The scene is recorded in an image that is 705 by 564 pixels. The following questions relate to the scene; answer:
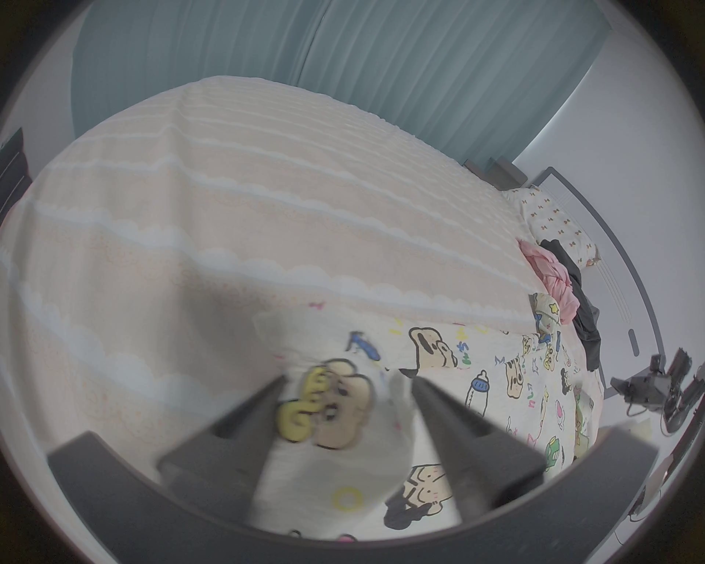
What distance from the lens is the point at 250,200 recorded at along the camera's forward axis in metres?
0.128

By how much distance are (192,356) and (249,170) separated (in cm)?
16.0

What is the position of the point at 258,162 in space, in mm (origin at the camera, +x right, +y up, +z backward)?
(-93, 120, -158)

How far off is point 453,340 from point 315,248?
0.394ft

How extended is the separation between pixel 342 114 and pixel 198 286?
594mm

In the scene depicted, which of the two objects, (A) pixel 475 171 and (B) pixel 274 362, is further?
(A) pixel 475 171

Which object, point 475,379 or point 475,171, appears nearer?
point 475,379

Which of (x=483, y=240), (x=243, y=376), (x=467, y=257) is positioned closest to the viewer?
(x=243, y=376)

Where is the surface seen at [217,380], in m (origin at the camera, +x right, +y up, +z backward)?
(-0.057, -0.041, -0.065)

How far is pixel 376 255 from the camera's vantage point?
0.151m

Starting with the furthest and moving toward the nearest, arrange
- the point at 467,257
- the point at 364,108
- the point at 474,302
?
1. the point at 364,108
2. the point at 467,257
3. the point at 474,302

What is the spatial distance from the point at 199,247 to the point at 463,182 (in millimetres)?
723

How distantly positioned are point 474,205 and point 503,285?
0.293 m

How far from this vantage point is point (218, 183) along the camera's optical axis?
0.124 meters

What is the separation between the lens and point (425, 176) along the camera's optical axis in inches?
14.00

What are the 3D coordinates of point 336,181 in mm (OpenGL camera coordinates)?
(-16, 109, -191)

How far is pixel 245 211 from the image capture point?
121 millimetres

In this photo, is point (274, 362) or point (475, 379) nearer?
point (274, 362)

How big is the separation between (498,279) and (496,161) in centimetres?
160.1

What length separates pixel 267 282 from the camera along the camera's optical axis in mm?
100

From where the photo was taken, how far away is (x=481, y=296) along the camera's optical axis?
19.2 centimetres

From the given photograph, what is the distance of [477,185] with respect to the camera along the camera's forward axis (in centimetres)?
67.4

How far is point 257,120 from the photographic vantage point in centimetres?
21.7
